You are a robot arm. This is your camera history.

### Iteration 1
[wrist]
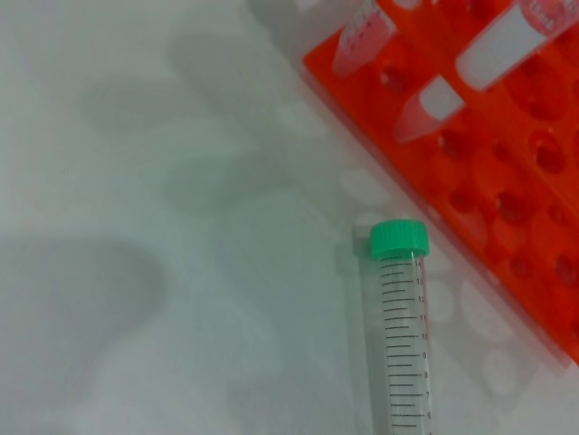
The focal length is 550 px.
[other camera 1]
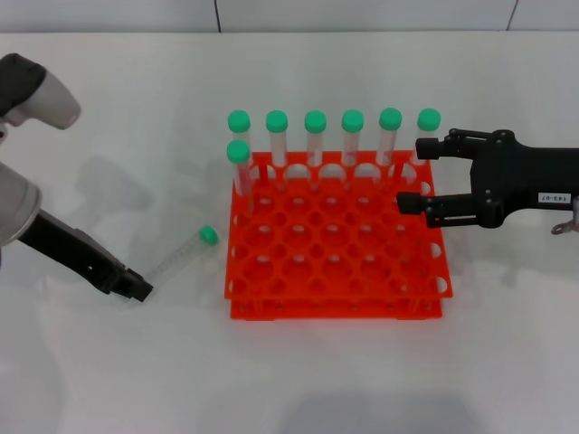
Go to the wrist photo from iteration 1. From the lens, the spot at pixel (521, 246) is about nine inches away.

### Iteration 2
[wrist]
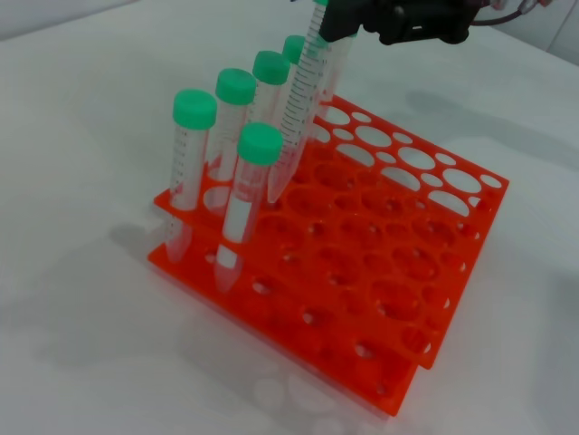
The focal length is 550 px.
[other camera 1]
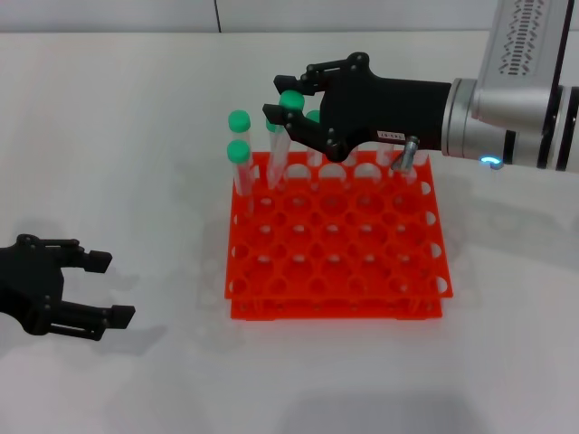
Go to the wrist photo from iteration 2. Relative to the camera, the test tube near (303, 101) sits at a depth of twelve inches.
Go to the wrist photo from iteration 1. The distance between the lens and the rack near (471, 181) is nine inches.
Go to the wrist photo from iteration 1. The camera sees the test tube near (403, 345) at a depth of eight inches.
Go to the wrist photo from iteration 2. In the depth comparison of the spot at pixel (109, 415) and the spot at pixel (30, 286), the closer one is the spot at pixel (109, 415).
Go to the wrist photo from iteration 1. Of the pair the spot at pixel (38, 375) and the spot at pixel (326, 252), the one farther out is the spot at pixel (326, 252).
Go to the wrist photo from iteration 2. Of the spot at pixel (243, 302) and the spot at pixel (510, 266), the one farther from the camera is the spot at pixel (510, 266).
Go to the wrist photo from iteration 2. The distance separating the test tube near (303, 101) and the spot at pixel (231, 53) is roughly twelve inches.
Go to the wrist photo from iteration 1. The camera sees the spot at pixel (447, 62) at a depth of seven inches.
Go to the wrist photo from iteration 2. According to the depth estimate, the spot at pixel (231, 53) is twenty-two inches from the camera.
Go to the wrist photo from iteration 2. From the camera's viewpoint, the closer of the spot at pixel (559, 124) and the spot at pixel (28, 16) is the spot at pixel (28, 16).
